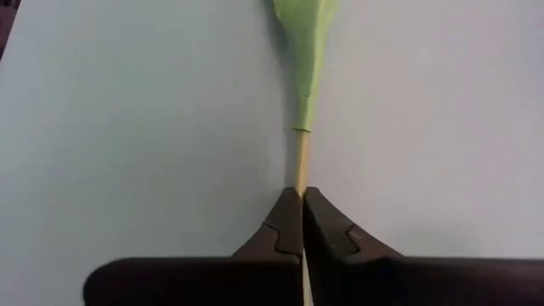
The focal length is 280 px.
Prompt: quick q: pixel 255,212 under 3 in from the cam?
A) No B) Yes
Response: A)

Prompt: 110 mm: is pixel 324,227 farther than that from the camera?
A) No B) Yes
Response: A)

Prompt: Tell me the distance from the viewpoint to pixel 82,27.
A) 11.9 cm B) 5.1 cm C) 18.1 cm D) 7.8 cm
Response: A)

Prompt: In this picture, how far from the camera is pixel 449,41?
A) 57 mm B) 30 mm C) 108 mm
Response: C)

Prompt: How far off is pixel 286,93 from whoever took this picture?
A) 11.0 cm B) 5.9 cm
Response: A)

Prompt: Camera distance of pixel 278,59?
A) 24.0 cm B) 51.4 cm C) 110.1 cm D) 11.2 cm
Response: D)

